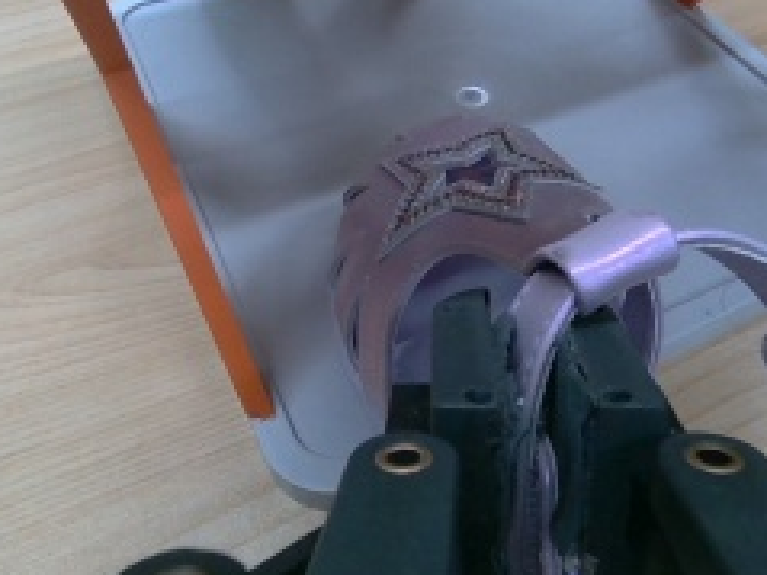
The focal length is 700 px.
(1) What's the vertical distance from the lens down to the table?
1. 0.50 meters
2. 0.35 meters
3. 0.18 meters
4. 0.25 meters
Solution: 3
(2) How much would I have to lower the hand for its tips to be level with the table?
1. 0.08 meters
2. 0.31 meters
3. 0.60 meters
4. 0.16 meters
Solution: 1
